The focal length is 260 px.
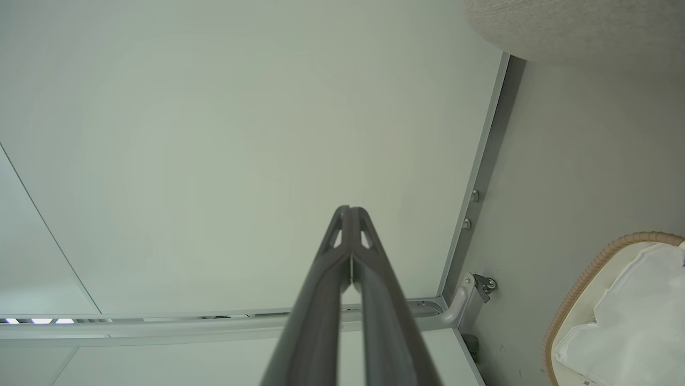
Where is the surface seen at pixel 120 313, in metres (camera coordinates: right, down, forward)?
(-0.750, 0.409, 0.856)

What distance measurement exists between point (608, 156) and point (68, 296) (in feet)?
4.675

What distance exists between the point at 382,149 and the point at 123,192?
67.6cm

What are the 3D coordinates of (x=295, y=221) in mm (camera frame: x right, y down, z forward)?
(-134, 83, 751)

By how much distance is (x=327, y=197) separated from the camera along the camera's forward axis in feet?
2.381

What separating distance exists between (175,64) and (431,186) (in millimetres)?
683

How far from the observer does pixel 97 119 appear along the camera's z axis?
576mm

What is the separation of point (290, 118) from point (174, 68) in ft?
0.863

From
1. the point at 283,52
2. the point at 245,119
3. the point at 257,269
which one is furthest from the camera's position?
the point at 257,269

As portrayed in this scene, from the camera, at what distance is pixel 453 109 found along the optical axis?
2.079 feet

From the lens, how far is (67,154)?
60.2cm

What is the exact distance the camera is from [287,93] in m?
0.591

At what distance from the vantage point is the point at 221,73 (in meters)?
0.561

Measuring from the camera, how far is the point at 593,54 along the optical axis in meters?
0.202

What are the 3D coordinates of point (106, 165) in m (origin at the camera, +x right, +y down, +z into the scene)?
(-0.580, -0.068, 0.623)

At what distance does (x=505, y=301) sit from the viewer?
703mm

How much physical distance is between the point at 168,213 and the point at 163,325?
377mm

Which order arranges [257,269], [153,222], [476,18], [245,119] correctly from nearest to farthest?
[476,18]
[245,119]
[153,222]
[257,269]

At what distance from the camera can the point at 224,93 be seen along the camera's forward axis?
0.579 metres

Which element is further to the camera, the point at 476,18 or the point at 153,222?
the point at 153,222

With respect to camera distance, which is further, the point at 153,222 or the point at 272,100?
the point at 153,222

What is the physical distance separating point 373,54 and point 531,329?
73.8 cm
